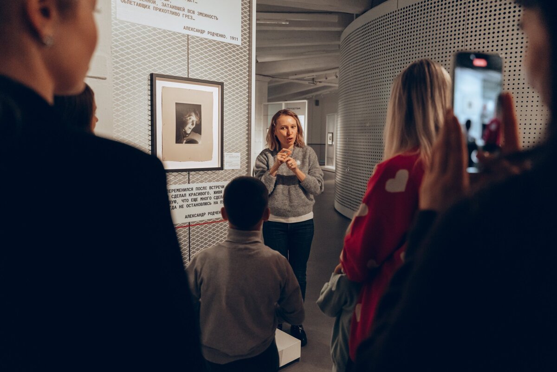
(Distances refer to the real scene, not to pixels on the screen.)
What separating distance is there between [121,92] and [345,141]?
21.1 ft

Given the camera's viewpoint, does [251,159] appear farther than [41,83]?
Yes

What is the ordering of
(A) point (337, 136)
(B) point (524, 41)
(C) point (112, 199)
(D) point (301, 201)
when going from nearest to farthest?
1. (C) point (112, 199)
2. (D) point (301, 201)
3. (B) point (524, 41)
4. (A) point (337, 136)

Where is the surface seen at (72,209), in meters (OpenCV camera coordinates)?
(-0.28, 0.03, 0.52)

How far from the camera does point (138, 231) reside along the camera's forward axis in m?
0.56

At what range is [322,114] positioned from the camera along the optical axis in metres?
23.5

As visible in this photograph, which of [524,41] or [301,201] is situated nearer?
[301,201]

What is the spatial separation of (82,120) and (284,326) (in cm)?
259

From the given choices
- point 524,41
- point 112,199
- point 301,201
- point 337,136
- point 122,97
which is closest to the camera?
point 112,199

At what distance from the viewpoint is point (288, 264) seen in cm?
190

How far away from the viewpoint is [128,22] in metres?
2.42

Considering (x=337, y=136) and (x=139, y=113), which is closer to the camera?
(x=139, y=113)

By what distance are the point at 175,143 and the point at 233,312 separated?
1.40 meters

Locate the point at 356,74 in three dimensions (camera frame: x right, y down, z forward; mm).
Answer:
(1559, -2233, 7660)

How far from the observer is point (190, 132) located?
109 inches

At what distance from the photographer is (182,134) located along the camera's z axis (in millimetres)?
2730

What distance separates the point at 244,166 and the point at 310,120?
69.2 ft

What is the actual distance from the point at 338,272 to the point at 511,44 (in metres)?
5.00

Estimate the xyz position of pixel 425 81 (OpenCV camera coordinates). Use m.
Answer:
(0.51, -0.36, 1.33)

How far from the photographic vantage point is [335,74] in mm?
15609

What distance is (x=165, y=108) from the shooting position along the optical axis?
2.62 m

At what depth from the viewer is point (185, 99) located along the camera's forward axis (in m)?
2.71

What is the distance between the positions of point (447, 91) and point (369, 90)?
613cm
